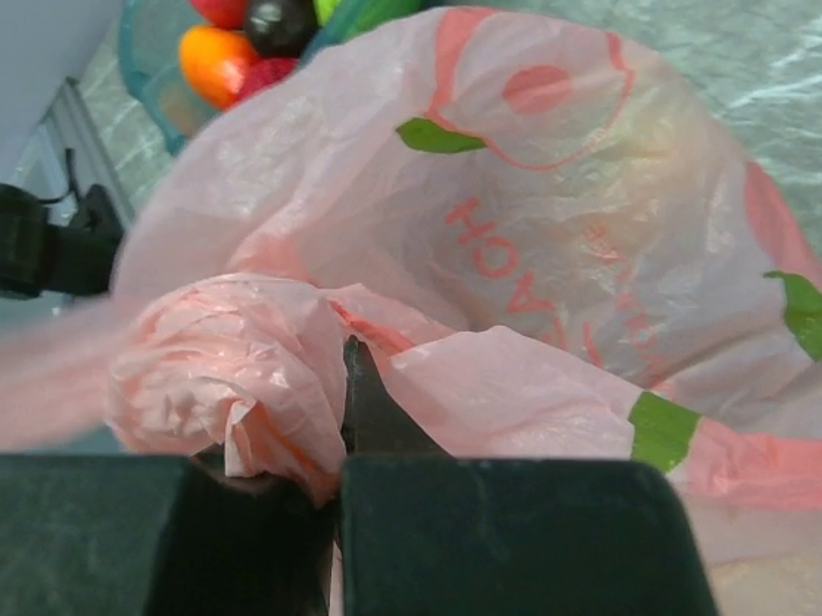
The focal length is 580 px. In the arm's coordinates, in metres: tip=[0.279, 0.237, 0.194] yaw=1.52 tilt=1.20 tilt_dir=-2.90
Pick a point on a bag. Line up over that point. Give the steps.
Bag: at (492, 195)
Where the gripper would land: (573, 382)
Error right in the picture ≈ 0.014 m (as if seen from straight overhead; perspective puts the point's pixel left of the landing spot)
Error up in the picture ≈ 0.061 m
Picture right, in the arm's axes = (cos(yaw), sin(yaw)) = (cos(1.52), sin(1.52)) = (0.051, 0.999)
Picture up, in the arm's axes = (-sin(yaw), cos(yaw)) = (-0.999, 0.051)
Move = error right × picture right + error up × picture up = 0.014 × (0.051, 0.999) + 0.061 × (-0.999, 0.051) = (-0.060, 0.017) m
New position = tip + move = (0.279, 0.237) + (-0.060, 0.017) = (0.219, 0.254) m
Length of the move = √((-0.060)² + 0.017²) = 0.062 m
Already lined up (within 0.02 m)? 0.062 ≥ 0.02, so no
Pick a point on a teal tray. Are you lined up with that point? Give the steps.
Teal tray: at (158, 12)
Where the gripper would land: (573, 382)
Error right in the picture ≈ -0.294 m
Error up in the picture ≈ 0.308 m
Picture right, in the arm's axes = (cos(yaw), sin(yaw)) = (cos(1.52), sin(1.52)) = (0.051, 0.999)
Picture up, in the arm's axes = (-sin(yaw), cos(yaw)) = (-0.999, 0.051)
Move = error right × picture right + error up × picture up = -0.294 × (0.051, 0.999) + 0.308 × (-0.999, 0.051) = (-0.323, -0.278) m
New position = tip + move = (0.279, 0.237) + (-0.323, -0.278) = (-0.044, -0.041) m
Length of the move = √((-0.323)² + (-0.278)²) = 0.426 m
Lined up (within 0.02 m)? 0.426 ≥ 0.02, so no
